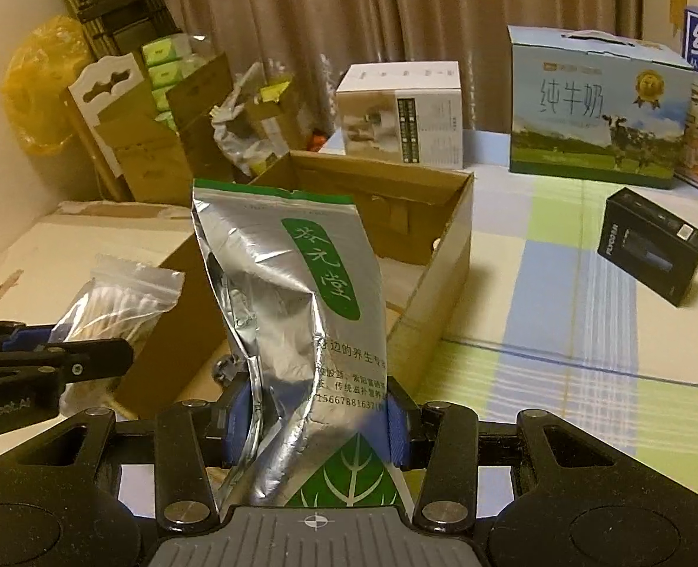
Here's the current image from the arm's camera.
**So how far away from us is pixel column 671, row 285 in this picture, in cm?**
38.6 centimeters

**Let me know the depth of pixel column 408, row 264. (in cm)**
46.1 centimeters

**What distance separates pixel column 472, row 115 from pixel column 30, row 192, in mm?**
1641 millimeters

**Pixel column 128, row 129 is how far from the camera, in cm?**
105.8 centimeters

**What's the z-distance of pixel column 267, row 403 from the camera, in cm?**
11.1 centimeters

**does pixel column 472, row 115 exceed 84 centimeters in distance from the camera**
yes

